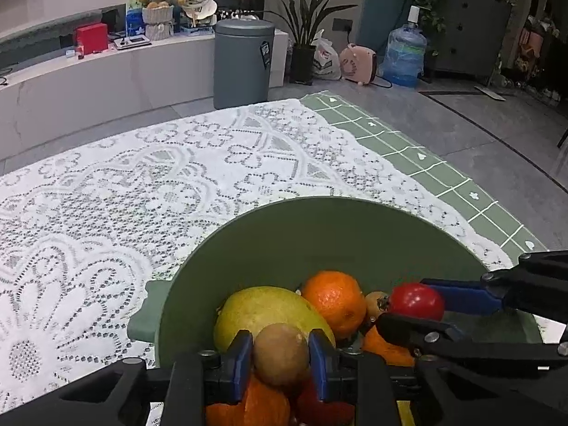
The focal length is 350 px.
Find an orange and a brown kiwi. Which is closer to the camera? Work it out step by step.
Orange: pixel (335, 302), depth ≈ 21.3 cm
Brown kiwi: pixel (281, 353), depth ≈ 14.5 cm
Depths: 14.5 < 21.3
Answer: brown kiwi
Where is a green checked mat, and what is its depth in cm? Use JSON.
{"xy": [443, 164], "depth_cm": 44.8}
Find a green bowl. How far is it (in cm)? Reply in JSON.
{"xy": [327, 233], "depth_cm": 22.8}
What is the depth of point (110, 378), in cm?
8.5
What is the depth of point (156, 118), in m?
1.324
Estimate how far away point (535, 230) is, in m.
1.100
